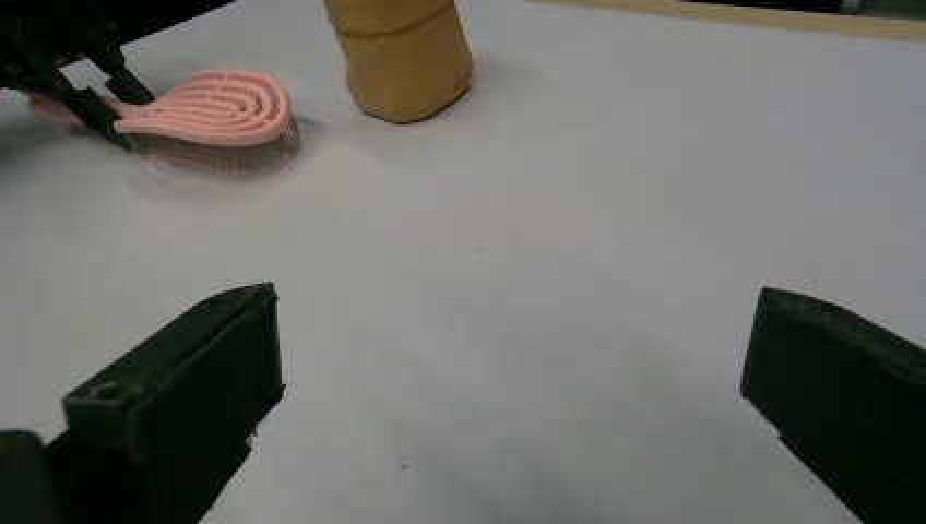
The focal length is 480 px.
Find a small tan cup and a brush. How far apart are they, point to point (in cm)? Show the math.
Small tan cup: pixel (400, 36), depth ≈ 26.9 cm
Brush: pixel (219, 125), depth ≈ 27.7 cm
Difference across the image ≈ 11.8 cm
Depth difference = 27.7 − 26.9 = 0.8 cm
Total distance = √(difference across the image² + depth difference²) = √(11.8² + 0.8²) = 11.8 cm
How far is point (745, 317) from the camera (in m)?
0.17
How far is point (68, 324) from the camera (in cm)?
22.1
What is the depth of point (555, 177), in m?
0.25
